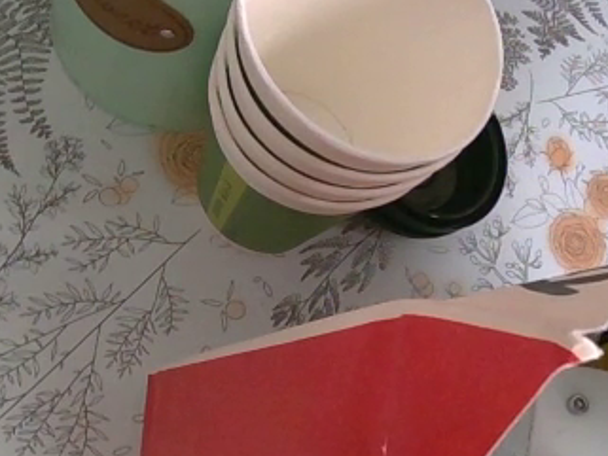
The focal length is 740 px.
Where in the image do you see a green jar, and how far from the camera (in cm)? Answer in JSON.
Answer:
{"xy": [127, 0], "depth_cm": 28.0}

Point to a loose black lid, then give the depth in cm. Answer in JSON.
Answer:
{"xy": [463, 192], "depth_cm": 38.3}

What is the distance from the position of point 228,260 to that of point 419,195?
102mm

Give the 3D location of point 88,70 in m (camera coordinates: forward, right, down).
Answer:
(0.342, -0.095, -0.069)

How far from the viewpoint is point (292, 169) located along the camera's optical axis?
24.4cm

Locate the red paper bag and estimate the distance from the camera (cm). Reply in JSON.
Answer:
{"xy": [309, 436], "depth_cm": 11.5}

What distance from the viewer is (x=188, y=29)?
0.28 metres

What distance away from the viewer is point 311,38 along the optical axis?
296 mm

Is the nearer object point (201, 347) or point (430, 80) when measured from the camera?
point (430, 80)

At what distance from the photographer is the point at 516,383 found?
66 millimetres

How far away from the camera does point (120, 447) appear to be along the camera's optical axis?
1.045 feet

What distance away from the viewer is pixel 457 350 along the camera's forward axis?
7.7 cm

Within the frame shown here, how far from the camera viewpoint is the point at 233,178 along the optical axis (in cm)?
27.8

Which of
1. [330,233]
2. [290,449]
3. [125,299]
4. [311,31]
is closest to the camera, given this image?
[290,449]

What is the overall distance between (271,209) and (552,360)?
0.742 ft

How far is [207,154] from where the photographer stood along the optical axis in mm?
308

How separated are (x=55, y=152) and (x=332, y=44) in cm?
14.1

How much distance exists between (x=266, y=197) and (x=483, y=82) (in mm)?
88

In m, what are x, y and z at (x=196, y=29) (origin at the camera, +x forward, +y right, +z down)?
(0.285, -0.039, -0.073)

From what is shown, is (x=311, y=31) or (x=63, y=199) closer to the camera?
(x=311, y=31)
